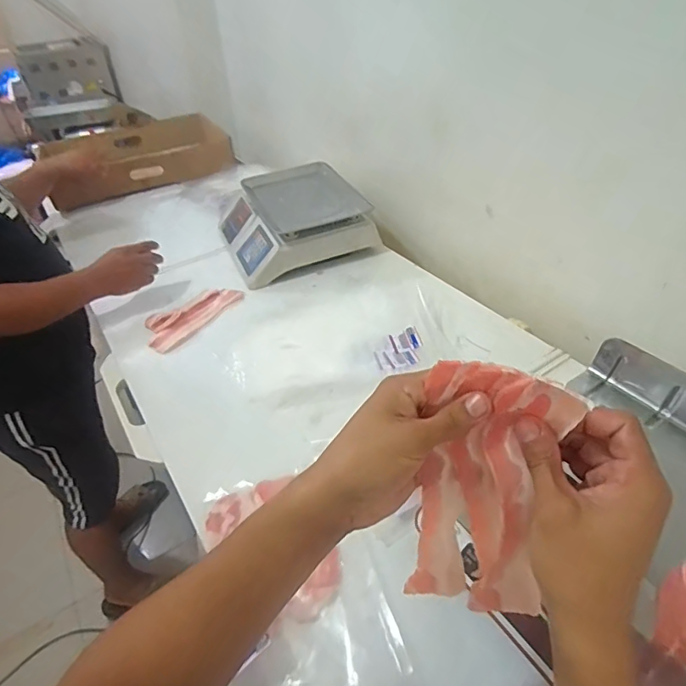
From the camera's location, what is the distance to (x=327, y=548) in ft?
1.150

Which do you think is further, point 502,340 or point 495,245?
point 495,245

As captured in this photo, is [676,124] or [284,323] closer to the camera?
[676,124]

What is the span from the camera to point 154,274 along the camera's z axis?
43.15 inches

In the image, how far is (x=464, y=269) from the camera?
3.616ft

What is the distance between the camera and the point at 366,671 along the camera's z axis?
0.511 metres

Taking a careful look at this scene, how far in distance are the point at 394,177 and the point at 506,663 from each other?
3.077ft

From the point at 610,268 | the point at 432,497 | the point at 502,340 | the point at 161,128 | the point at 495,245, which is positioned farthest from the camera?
the point at 161,128

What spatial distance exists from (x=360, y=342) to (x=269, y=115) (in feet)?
4.715

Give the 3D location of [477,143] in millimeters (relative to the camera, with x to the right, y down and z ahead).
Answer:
(262, -389, 951)

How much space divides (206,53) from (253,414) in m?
1.612

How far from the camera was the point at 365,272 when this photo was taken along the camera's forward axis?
1.089 m

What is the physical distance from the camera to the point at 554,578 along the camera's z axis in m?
0.289

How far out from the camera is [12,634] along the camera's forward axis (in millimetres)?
1567

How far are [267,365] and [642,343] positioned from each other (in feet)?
2.012

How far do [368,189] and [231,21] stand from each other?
1117mm

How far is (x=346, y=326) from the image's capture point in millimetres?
936

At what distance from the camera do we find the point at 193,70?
1864 millimetres

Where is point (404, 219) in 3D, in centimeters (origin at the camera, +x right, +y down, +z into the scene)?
(14.6, -29.3, 115.9)

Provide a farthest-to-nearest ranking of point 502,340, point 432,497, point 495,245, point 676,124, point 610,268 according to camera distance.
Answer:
point 495,245
point 502,340
point 610,268
point 676,124
point 432,497

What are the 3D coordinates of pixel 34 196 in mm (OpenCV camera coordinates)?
(-919, -436, 1456)

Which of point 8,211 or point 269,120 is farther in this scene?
point 269,120

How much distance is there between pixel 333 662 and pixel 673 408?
0.489 m
